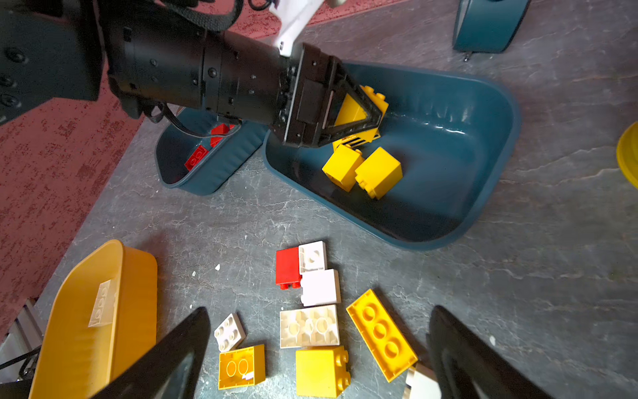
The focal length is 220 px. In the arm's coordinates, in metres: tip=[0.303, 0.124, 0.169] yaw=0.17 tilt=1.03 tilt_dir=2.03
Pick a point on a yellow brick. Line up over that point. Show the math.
Yellow brick: at (322, 374)
Where the gripper would land: (378, 321)
Gap right in the image: about -0.050 m
Gap up in the image: about -0.038 m
Image right, in the arm's axes = (cos(yaw), sin(yaw)) = (cos(0.17), sin(0.17)) = (0.986, 0.169)
Image up, in the arm's axes = (-sin(yaw), cos(yaw)) = (-0.169, 0.986)
Move = gap right * image right + gap up * image up = -0.050 * (0.986, 0.169) + (-0.038) * (-0.169, 0.986) = (-0.043, -0.046) m
New position = tip + move = (0.303, 0.124) + (-0.043, -0.046) = (0.260, 0.078) m
Distance to move = sqrt((-0.043)^2 + (-0.046)^2) = 0.063 m
Lined up before the move (within 0.02 m)? 0.063 >= 0.02, so no
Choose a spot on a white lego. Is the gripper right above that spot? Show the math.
White lego: at (309, 327)
Where the gripper would land: (378, 321)
Gap right in the image: about -0.068 m
Gap up in the image: about -0.005 m
Image right, in the arm's axes = (cos(yaw), sin(yaw)) = (cos(0.17), sin(0.17)) = (0.986, 0.169)
Image up, in the arm's axes = (-sin(yaw), cos(yaw)) = (-0.169, 0.986)
Move = gap right * image right + gap up * image up = -0.068 * (0.986, 0.169) + (-0.005) * (-0.169, 0.986) = (-0.066, -0.016) m
New position = tip + move = (0.303, 0.124) + (-0.066, -0.016) = (0.237, 0.108) m
Distance to move = sqrt((-0.066)^2 + (-0.016)^2) = 0.068 m
Lined up (within 0.02 m)? 0.068 >= 0.02, so no
